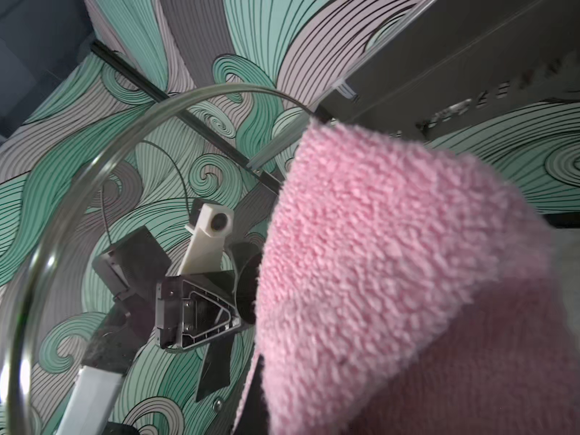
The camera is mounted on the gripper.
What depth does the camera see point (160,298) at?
Point (160,298) sits about 24.1 cm away.
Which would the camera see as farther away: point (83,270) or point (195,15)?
point (83,270)
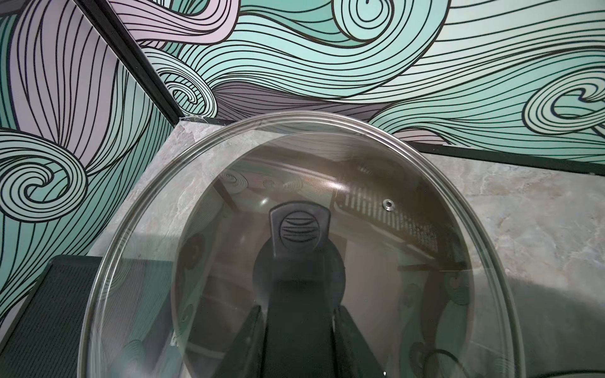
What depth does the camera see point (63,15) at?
Point (63,15) sits about 31.7 cm away.
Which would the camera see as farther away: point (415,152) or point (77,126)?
point (77,126)
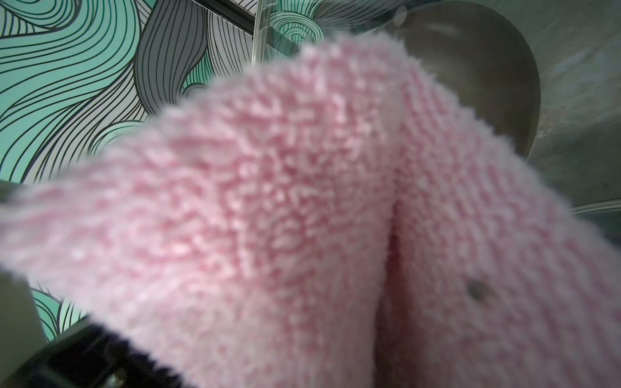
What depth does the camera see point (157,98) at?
Point (157,98) sits about 47.3 cm away.
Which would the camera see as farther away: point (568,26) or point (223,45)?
point (223,45)
